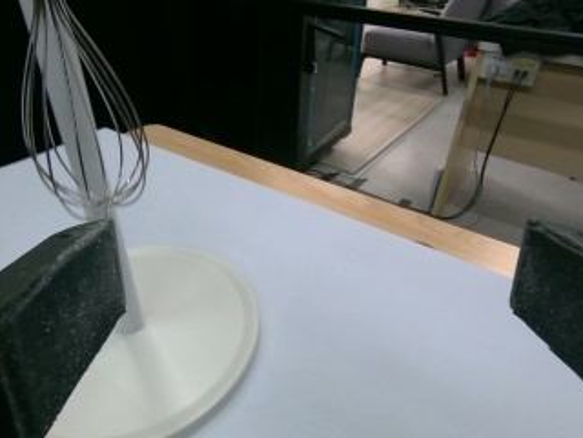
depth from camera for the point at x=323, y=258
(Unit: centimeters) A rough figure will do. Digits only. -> 42
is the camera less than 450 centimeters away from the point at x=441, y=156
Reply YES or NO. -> YES
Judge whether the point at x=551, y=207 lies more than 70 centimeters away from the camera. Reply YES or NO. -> YES
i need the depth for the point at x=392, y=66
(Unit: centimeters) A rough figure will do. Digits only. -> 377
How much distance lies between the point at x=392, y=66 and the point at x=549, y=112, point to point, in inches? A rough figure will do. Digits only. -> 107
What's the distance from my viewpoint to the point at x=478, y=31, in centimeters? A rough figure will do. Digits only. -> 96
